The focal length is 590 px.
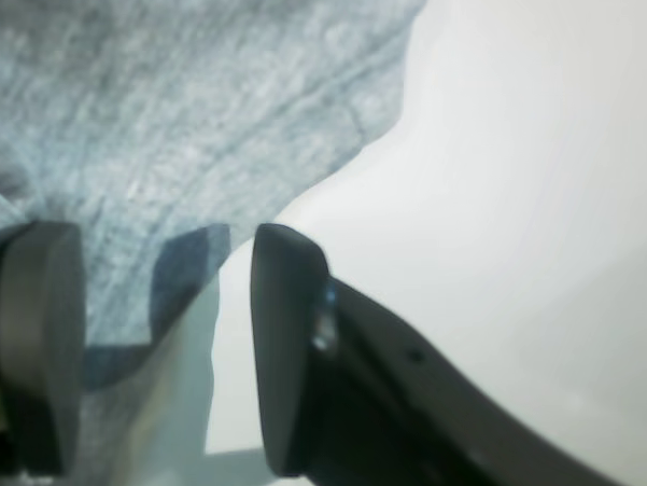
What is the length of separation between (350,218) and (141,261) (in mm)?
59

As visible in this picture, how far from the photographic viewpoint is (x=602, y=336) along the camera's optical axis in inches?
8.99

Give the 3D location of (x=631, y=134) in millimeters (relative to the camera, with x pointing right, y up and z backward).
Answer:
(89, 31, -203)

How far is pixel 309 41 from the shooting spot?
0.412 feet

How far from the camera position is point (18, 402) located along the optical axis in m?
0.072

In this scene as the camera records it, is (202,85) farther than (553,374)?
No

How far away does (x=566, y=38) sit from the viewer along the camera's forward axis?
0.177 metres

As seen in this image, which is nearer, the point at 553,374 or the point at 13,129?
the point at 13,129

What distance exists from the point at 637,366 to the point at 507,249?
0.095 metres

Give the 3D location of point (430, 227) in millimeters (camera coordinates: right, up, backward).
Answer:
(27, 4, -171)

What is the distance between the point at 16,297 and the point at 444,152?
12.2 centimetres

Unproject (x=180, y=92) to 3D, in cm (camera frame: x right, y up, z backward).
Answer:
(-2.8, 2.9, -11.3)

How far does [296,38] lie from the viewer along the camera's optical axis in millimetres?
124

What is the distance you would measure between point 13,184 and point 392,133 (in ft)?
0.302

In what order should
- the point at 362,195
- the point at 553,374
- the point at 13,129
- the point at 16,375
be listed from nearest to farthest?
the point at 16,375 → the point at 13,129 → the point at 362,195 → the point at 553,374

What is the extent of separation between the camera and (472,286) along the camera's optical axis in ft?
0.609

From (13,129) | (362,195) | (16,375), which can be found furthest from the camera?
(362,195)

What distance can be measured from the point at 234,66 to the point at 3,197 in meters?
0.051

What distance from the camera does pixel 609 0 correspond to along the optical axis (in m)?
0.181

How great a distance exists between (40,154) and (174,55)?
0.031 m

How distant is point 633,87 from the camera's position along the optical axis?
197mm

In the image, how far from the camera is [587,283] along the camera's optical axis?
0.214 meters

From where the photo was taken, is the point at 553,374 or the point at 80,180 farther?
the point at 553,374
